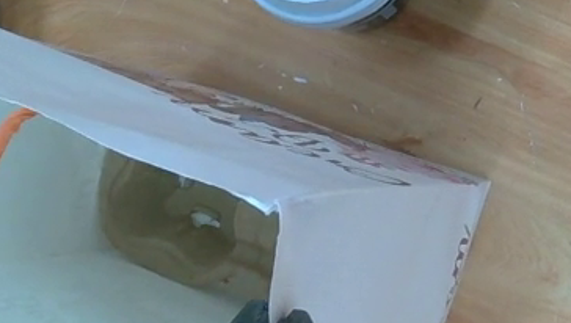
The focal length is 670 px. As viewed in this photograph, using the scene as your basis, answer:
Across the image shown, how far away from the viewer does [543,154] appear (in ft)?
1.21

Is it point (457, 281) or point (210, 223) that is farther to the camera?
point (210, 223)

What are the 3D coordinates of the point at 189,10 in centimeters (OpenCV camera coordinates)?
(-6.0, -9.4, 43.9)

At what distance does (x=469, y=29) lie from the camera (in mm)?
383

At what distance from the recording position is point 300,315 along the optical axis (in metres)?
0.13

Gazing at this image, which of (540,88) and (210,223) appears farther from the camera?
(210,223)

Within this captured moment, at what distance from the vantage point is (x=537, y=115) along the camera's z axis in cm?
37.0

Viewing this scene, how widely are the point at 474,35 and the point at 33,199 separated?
0.26 metres

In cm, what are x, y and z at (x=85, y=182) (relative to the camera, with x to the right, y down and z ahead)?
(-11.7, 1.3, 39.9)

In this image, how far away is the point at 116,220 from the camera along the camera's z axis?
412mm

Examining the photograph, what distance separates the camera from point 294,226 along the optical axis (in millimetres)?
132

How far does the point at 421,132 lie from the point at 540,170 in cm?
6.9

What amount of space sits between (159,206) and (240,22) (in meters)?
0.12

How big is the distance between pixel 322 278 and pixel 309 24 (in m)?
0.18

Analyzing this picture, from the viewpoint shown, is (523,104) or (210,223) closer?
(523,104)

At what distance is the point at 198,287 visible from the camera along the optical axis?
15.57 inches

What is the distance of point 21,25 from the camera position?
0.48 m

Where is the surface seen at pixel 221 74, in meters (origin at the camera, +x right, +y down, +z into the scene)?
(-0.039, -0.053, 0.431)

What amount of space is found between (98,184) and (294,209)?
11.85 inches

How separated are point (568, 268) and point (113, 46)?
0.32m

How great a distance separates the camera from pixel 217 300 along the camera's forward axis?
0.38 meters
